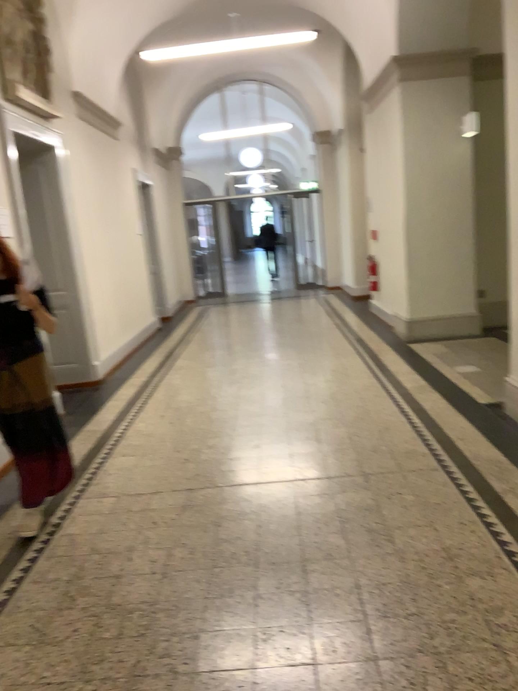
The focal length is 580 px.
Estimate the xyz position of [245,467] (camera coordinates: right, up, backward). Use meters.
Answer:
(-0.09, -0.75, -3.52)

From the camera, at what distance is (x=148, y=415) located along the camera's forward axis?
15.5 feet

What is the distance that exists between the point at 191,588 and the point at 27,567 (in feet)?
2.73

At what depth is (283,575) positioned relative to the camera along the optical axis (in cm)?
239

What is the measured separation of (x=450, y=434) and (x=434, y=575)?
59.1 inches

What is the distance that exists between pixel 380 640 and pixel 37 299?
2.32 m

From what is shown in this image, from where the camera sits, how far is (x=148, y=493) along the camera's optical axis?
327 centimetres

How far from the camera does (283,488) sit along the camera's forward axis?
3176mm

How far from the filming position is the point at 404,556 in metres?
2.44

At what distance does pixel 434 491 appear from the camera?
2.95 meters

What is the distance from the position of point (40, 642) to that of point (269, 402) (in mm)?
2848

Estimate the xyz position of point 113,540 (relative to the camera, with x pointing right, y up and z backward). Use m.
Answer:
(-0.71, -0.95, -2.80)

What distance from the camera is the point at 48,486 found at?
3.09m

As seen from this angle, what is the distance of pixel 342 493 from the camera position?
9.98 ft

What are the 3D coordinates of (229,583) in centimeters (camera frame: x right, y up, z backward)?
(-13, -98, -237)

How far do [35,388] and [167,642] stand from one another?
1.57 metres

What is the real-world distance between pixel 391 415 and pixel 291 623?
7.38ft

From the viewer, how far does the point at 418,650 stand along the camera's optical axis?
6.27 feet
